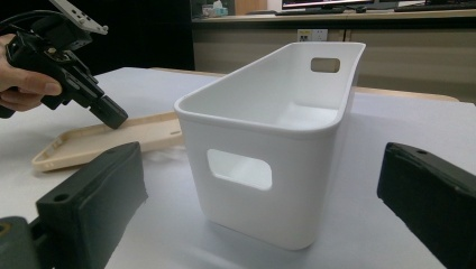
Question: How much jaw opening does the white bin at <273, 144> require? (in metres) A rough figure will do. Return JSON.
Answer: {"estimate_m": 0.09}

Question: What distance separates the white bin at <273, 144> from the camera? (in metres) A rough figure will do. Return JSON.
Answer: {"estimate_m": 0.12}

